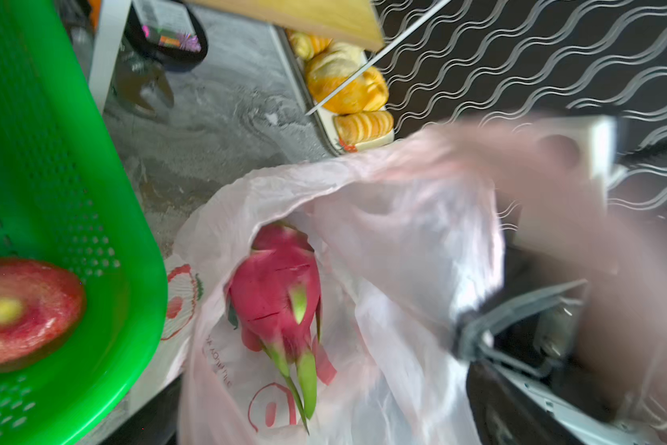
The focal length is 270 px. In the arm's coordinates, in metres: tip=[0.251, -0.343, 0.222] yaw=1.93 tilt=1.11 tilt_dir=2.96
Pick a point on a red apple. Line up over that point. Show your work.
Red apple: at (24, 297)
Spot straight below the gripper: (156, 364)
Error right in the picture ≈ -0.086 m
Error up in the picture ≈ 0.035 m
Picture right, in the arm's axes = (cos(yaw), sin(yaw)) = (cos(1.93), sin(1.93)) = (-0.352, 0.936)
Picture up, in the arm's axes = (-sin(yaw), cos(yaw)) = (-0.936, -0.352)
Move = error right × picture right + error up × picture up = -0.086 × (-0.352, 0.936) + 0.035 × (-0.936, -0.352) = (-0.002, -0.093) m
New position = tip + move = (0.251, -0.343) + (-0.002, -0.093) = (0.249, -0.436) m
Distance to move = √((-0.002)² + (-0.093)²) = 0.093 m
Lined up to begin with (within 0.02 m)? 0.093 ≥ 0.02, so no
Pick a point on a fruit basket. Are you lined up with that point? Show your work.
Fruit basket: at (51, 204)
Spot straight below the gripper: (156, 364)
Error right in the picture ≈ -0.093 m
Error up in the picture ≈ 0.091 m
Picture right, in the arm's axes = (cos(yaw), sin(yaw)) = (cos(1.93), sin(1.93)) = (-0.352, 0.936)
Picture up, in the arm's axes = (-sin(yaw), cos(yaw)) = (-0.936, -0.352)
Move = error right × picture right + error up × picture up = -0.093 × (-0.352, 0.936) + 0.091 × (-0.936, -0.352) = (-0.052, -0.119) m
New position = tip + move = (0.251, -0.343) + (-0.052, -0.119) = (0.199, -0.462) m
Distance to move = √((-0.052)² + (-0.119)²) = 0.130 m
Lined up (within 0.02 m)? 0.130 ≥ 0.02, so no
